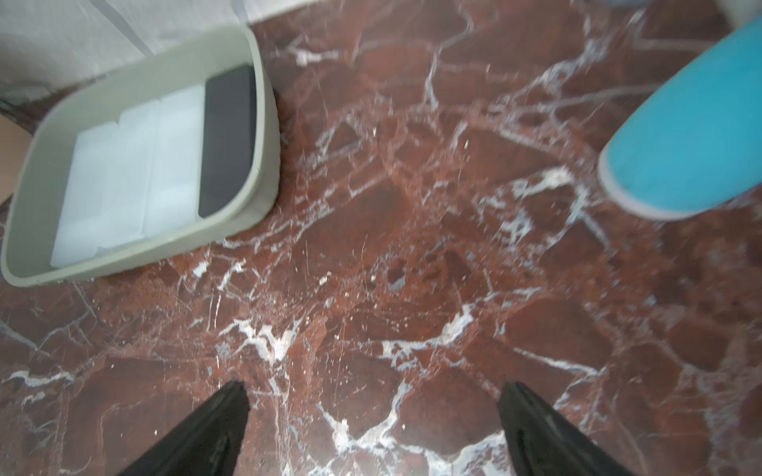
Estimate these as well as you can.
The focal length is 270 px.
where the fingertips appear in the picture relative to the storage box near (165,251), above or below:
below
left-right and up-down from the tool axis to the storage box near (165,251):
22.7 cm to the left, then 5.2 cm down
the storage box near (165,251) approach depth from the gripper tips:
18.8 cm
